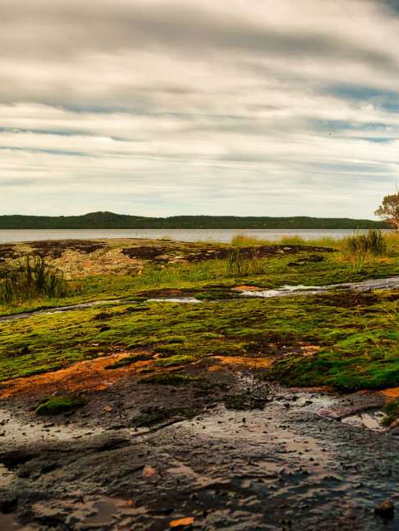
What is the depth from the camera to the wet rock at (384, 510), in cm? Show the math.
Edges: (374, 510), (394, 510)
Physical size across the view ≈ 7.6 cm
Size in pixels = 394 − 374 = 20 px
Focal length ≈ 450 px
Depth = focal length × physical size / size in pixels = 450 × 7.6 / 20 = 171.0 cm
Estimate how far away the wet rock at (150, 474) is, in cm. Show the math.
Edges: (142, 475), (160, 475)
Physical size across the view ≈ 8.3 cm
Size in pixels = 160 − 142 = 18 px
Depth = focal length × physical size / size in pixels = 450 × 8.3 / 18 = 207.5 cm
